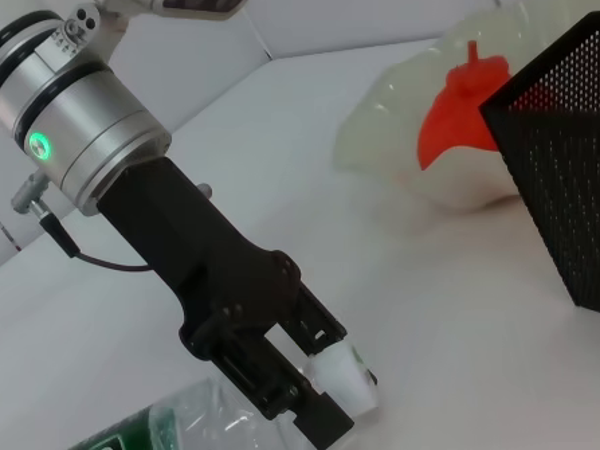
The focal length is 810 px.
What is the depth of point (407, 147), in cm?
54.5
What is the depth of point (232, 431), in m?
0.363
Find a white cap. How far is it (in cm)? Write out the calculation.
Location: (348, 379)
Endpoints: (324, 352), (366, 413)
Apparent size = sqrt((366 - 324)^2 + (413 - 352)^2) = 74 px
True size: about 3.1 cm
Depth = focal length * true size / apparent size = 810 * 3.1 / 74 = 33.9 cm
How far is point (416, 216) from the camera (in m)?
0.518
